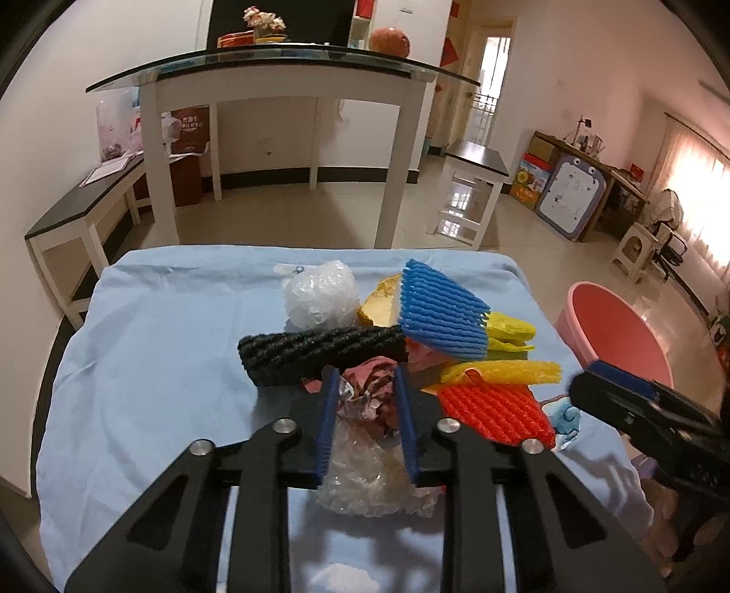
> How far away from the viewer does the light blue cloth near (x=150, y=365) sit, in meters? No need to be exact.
0.18m
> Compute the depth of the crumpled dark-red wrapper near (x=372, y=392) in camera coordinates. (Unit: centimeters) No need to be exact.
12cm
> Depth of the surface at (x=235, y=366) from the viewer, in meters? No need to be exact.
0.20m
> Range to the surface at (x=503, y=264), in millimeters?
341mm
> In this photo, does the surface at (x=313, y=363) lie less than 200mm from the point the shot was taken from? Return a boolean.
true
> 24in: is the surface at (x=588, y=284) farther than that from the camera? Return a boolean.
false
